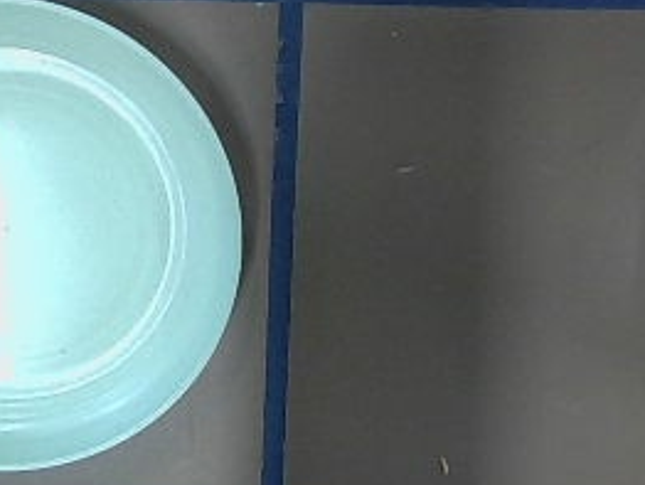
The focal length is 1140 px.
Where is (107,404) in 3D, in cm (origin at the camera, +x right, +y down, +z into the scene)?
(-9.3, 7.0, 48.9)

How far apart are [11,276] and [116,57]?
0.104 meters

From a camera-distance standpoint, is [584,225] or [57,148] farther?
[584,225]

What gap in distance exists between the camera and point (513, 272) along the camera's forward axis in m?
0.501

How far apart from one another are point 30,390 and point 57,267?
0.183 ft

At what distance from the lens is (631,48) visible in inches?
19.23

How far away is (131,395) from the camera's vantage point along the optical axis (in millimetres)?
488

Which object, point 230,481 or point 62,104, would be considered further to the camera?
point 230,481

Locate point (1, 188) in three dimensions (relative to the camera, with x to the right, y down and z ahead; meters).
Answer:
(-0.135, -0.023, 0.469)

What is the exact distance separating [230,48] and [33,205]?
0.349 feet

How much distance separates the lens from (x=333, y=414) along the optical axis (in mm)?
505

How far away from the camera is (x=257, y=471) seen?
50.6cm

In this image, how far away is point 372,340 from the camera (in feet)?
1.642

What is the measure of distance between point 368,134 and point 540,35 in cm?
8.3

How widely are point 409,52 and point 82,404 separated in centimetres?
20.6

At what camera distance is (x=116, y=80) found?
46.4 cm

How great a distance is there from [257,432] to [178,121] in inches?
5.55

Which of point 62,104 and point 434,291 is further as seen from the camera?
point 434,291

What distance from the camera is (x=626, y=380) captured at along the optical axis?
51.4 cm

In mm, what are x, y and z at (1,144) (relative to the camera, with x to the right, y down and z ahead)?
(-134, -41, 466)

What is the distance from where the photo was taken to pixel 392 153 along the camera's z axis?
48.7 centimetres
